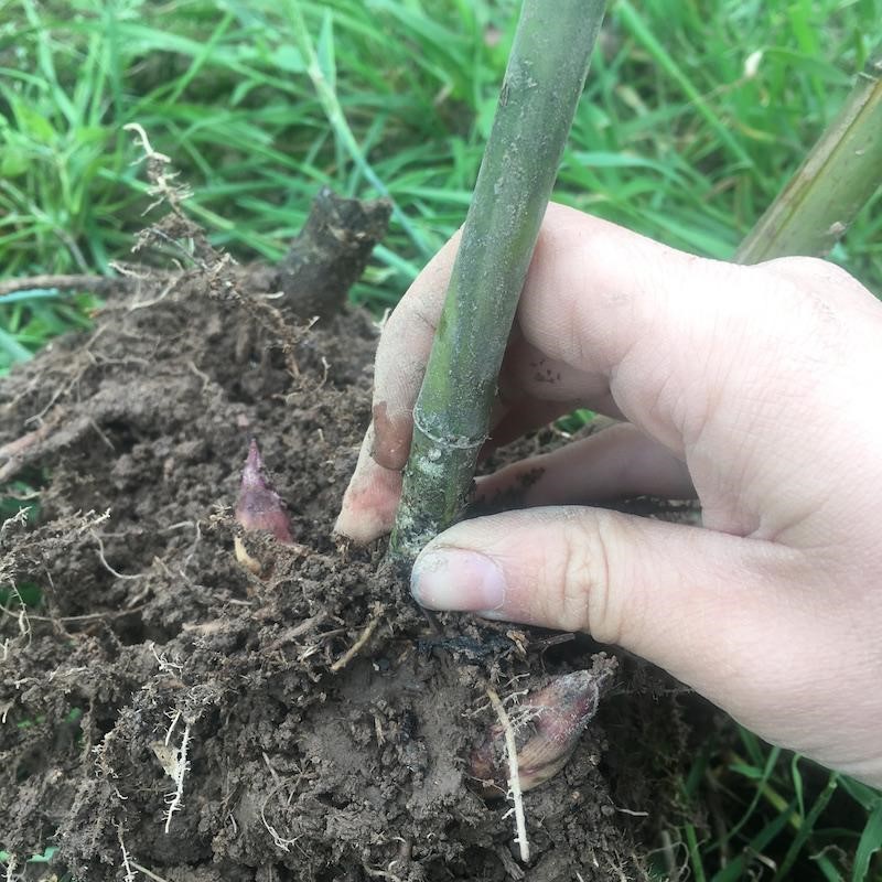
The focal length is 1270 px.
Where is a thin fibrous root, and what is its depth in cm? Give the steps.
Pixel: (512, 774)
Opposite edges: (494, 690), (527, 860)
Apparent size = sqrt((527 - 494)^2 + (860 - 690)^2) = 173 px
True size: about 2.7 cm
Distance = focal length * true size / apparent size = 1270 * 2.7 / 173 = 19.8 cm
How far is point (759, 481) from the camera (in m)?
0.19
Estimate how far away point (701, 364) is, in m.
0.19
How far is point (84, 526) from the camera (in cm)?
23.2
